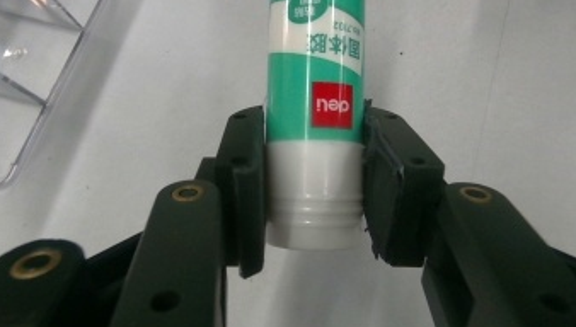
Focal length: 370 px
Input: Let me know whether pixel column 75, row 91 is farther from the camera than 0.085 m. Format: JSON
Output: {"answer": true}
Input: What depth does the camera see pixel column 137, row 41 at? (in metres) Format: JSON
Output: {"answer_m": 0.180}
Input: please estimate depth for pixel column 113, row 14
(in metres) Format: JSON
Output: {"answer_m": 0.186}
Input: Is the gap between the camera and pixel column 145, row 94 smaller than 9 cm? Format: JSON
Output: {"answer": false}
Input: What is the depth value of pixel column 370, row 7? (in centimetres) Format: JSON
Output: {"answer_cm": 17.5}
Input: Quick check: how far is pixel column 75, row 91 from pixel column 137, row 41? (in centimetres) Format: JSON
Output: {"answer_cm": 3.7}
